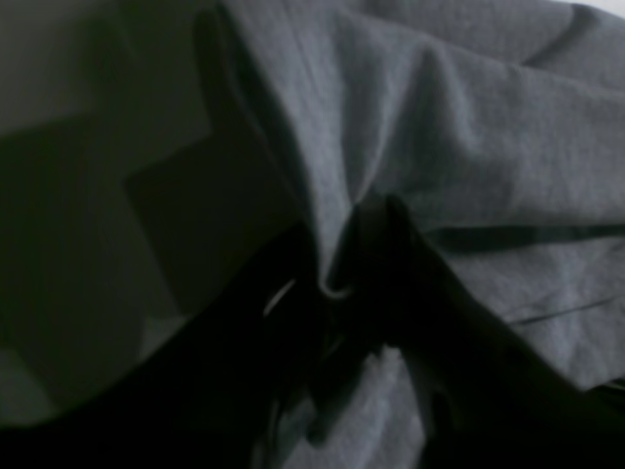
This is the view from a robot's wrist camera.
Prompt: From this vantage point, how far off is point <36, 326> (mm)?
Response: 103

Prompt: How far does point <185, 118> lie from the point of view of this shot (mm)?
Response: 103

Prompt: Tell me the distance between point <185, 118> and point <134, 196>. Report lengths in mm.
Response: 25

